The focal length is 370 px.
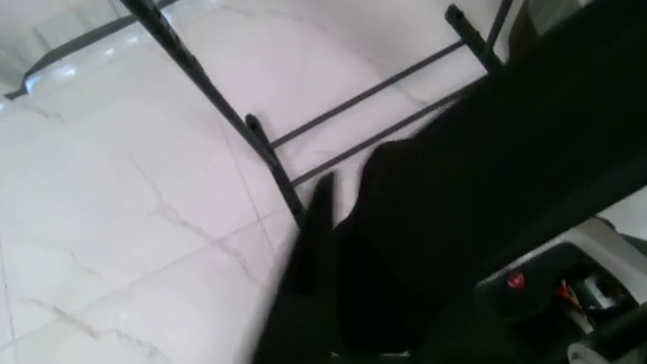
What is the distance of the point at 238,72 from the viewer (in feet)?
3.887

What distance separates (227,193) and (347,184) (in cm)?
34.9

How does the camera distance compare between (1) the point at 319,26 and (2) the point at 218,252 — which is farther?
(1) the point at 319,26

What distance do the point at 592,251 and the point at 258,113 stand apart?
0.910 m

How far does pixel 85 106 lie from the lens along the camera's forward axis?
1214 millimetres

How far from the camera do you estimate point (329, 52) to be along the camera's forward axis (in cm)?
116.7

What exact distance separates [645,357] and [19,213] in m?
1.450

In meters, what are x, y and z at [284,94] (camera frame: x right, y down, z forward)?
(-0.119, -0.272, 1.140)

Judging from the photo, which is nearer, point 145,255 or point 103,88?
point 145,255

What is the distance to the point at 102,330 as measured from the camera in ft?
3.200

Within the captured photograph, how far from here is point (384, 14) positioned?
1.185m

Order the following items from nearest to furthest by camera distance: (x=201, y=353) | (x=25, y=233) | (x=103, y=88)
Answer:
(x=201, y=353)
(x=25, y=233)
(x=103, y=88)

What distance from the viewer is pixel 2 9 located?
1111 mm

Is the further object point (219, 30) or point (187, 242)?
point (219, 30)

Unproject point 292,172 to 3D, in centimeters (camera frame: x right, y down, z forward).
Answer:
(-8.8, -2.5, 105.4)

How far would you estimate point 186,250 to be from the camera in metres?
1.018

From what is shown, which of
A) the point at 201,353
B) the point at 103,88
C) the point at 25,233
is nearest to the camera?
the point at 201,353

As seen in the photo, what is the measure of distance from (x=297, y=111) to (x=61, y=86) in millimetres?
830

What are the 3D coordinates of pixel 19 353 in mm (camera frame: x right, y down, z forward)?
(-825, 466, 982)

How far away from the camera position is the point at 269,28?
1224 mm

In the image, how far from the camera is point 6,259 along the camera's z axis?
1.072m

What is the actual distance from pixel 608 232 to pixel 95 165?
53.12 inches

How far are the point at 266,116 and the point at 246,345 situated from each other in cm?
64.9
